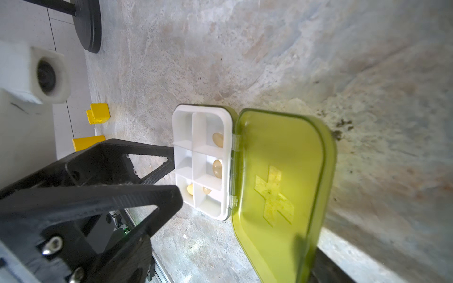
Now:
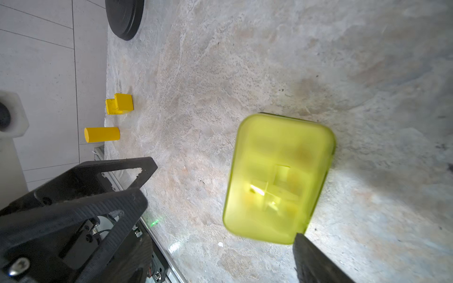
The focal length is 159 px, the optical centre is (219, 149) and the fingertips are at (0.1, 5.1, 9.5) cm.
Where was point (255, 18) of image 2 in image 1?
[171, 12]
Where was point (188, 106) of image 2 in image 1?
[143, 106]
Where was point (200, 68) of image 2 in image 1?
[144, 68]
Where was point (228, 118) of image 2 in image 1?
[170, 113]
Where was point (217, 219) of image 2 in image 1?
[179, 212]
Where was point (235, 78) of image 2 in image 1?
[168, 73]
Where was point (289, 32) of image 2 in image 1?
[195, 20]
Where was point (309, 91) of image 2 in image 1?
[218, 75]
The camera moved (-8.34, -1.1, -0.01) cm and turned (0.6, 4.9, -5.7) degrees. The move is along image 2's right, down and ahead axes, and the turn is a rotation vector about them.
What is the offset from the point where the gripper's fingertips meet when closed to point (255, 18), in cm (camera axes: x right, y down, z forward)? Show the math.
Same point in image 1: (171, 12)
Lens distortion: small
Without the rotation = (171, 12) rotated by (-0.6, -4.9, 5.7) degrees = (170, 7)
Disparity in x = 170 - 255 = -85 px
Pixels from centre = 170 - 219 = -49 px
Depth = (focal length * move right - pixels from centre * move ahead) / disparity = (159 * (-8.34) - (-49) * (-0.01)) / (-85) = (-1326.06 - 0.49) / (-85) = -1326.55 / (-85) = 15.6 cm
Right of the camera ~ 3.5 cm
Down from the camera ~ -12.0 cm
From the fingertips = (right, down, depth) - fingertips = (3.5, -12.0, 15.6) - (0.1, 5.1, 9.5) = (3.4, -17.1, 6.1) cm
Between the fingers? no
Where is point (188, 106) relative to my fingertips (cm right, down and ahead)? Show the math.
Same point in image 1: (143, 106)
Lens distortion: small
Without the rotation = (143, 106) rotated by (-0.6, -4.9, 5.7) degrees = (131, 98)
Disparity in x = 131 - 188 = -57 px
Pixels from centre = 131 - 219 = -88 px
Depth = (focal length * move right - pixels from centre * move ahead) / disparity = (159 * (-8.34) - (-88) * (-0.01)) / (-57) = (-1326.06 - 0.88) / (-57) = -1326.94 / (-57) = 23.3 cm
Right of the camera ~ -4.5 cm
Down from the camera ~ -6.0 cm
From the fingertips = (right, down, depth) - fingertips = (-4.5, -6.0, 23.3) - (0.1, 5.1, 9.5) = (-4.6, -11.1, 13.8) cm
Between the fingers? no
